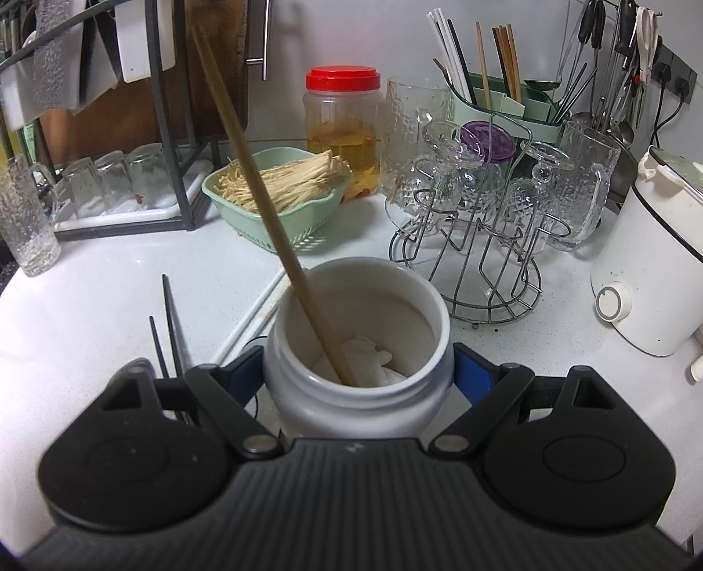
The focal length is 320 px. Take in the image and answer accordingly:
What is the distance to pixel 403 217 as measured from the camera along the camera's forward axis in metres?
0.394

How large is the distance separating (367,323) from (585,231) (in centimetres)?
30.3

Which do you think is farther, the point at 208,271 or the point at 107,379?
the point at 208,271

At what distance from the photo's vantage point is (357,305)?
0.458 feet

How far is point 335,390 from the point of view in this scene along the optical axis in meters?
0.089

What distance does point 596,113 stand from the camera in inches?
14.37

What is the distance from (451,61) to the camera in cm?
30.3

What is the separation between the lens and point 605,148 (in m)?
0.262

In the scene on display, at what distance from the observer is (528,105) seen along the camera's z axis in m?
0.363

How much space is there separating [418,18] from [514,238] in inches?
12.63

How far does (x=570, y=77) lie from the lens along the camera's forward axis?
343 millimetres

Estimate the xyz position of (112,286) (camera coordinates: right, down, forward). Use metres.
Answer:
(-0.269, 0.017, 0.284)

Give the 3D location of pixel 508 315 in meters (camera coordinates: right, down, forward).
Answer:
(0.145, 0.042, 0.284)

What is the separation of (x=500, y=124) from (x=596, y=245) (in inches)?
9.27

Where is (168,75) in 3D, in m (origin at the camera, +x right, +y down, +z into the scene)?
(-0.226, -0.236, 0.292)

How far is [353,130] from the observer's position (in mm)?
360

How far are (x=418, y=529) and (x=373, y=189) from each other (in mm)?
423

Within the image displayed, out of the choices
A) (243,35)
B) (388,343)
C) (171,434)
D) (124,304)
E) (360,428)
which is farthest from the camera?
(243,35)

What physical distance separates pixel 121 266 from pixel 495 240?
1.470 ft

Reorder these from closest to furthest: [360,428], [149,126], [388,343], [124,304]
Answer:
[360,428] < [388,343] < [124,304] < [149,126]

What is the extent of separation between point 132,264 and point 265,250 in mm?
165

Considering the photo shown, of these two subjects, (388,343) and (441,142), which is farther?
(441,142)

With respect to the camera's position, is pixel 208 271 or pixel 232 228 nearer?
pixel 208 271
